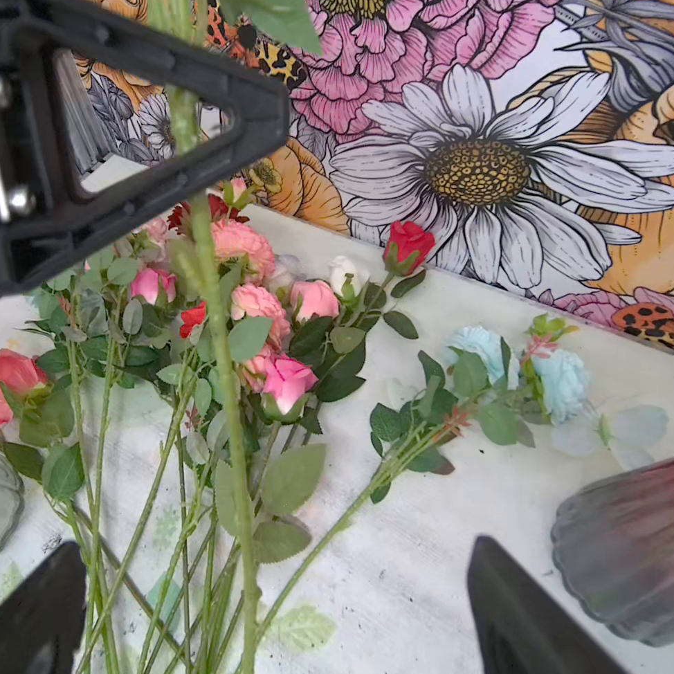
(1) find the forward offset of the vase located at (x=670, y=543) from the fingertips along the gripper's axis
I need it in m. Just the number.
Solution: 0.123
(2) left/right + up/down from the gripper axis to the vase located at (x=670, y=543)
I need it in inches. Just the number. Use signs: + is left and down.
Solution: -9.2, 6.2
